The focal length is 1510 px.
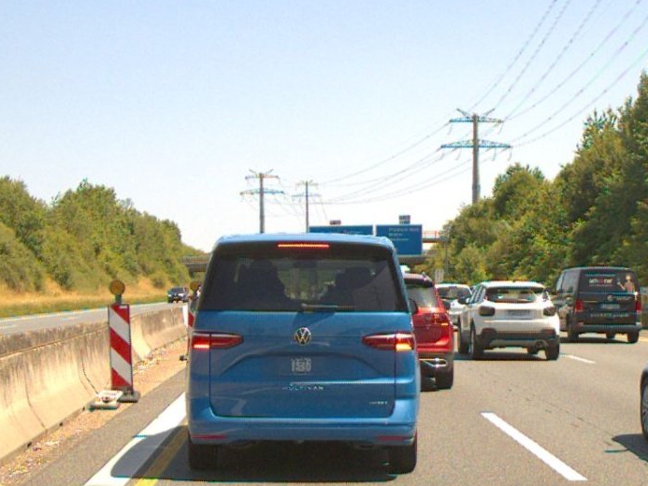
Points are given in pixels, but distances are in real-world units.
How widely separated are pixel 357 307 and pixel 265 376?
0.87 meters

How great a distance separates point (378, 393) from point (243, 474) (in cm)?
131

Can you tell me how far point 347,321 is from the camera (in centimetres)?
1165

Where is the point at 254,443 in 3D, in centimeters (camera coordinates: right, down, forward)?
(-56, 156, 1231)

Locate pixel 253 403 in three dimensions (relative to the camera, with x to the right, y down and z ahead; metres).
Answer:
(-0.54, 1.18, 11.62)

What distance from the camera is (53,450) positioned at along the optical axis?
13.6 metres

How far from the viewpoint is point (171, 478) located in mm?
11600

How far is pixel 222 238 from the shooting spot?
12040mm

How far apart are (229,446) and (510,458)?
8.23ft

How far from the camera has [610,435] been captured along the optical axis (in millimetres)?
15030

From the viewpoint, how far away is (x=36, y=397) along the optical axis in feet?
49.3

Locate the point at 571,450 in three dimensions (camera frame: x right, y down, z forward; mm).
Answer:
(2279, 1816, 13809)

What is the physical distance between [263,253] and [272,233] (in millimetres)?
285

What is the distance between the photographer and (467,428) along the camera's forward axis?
15667mm

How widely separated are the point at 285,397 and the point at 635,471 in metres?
2.93

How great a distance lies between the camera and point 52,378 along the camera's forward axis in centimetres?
1628

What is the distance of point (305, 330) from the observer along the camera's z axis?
456 inches
